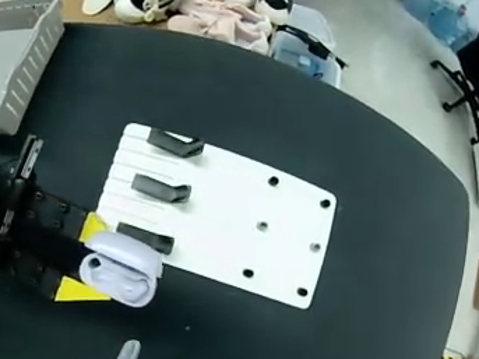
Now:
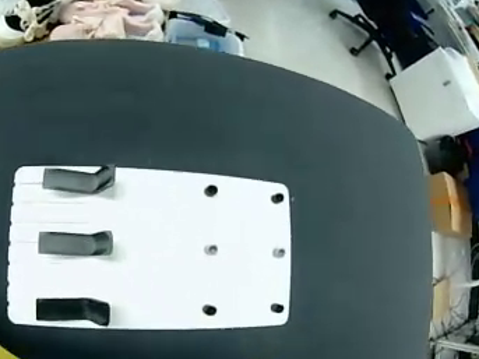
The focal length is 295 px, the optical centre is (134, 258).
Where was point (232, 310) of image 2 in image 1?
[265, 280]
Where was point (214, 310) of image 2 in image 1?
[251, 274]
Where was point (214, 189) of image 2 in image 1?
[276, 181]
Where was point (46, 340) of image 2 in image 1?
hidden
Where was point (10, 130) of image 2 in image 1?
[127, 93]
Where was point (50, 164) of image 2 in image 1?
[155, 126]
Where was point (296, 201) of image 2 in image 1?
[342, 213]
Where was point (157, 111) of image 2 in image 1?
[247, 109]
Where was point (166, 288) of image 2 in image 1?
[220, 245]
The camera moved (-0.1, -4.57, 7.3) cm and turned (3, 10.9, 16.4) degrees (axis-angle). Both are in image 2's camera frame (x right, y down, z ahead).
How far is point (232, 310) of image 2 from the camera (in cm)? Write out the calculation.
Same point in image 1: (265, 280)
Lens distortion: too large to triangulate
Depth by eye ≈ 29.0 cm
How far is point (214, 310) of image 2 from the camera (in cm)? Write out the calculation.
Same point in image 1: (251, 274)
Lens distortion: too large to triangulate
Depth by eye ≈ 28.2 cm
